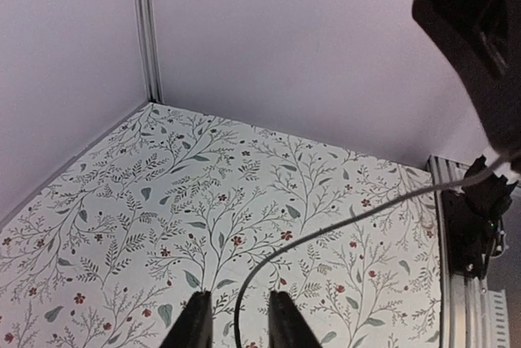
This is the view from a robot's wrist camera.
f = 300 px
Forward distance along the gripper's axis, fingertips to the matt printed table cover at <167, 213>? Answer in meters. 0.316 meters
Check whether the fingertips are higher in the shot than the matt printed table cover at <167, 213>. No
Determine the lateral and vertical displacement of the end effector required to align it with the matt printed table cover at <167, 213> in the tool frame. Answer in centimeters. Left 11.8 centimeters, then down 20.3 centimeters
